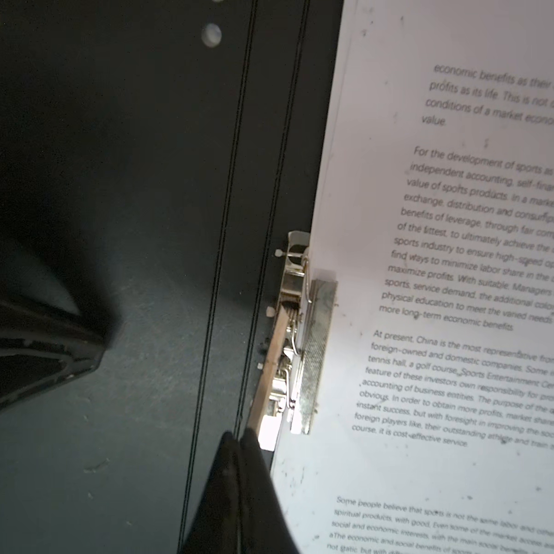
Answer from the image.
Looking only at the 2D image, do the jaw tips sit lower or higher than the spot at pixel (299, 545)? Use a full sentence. The jaw tips are higher in the 2D image.
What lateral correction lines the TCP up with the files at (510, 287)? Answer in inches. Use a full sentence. In the left-right direction, the files at (510, 287) is displaced from the claw by 4.6 inches right.
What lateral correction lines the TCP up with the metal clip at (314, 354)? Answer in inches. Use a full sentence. In the left-right direction, the metal clip at (314, 354) is displaced from the claw by 1.4 inches right.
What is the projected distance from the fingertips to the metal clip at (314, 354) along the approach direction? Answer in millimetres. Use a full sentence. Depth-wise, along the approach, the metal clip at (314, 354) lies in front of the fingers by 47 millimetres.
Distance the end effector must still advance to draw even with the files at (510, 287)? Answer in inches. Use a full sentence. The remaining forward travel before the fingers are even with the files at (510, 287) is 2.0 inches.
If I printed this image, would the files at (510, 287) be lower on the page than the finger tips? No.
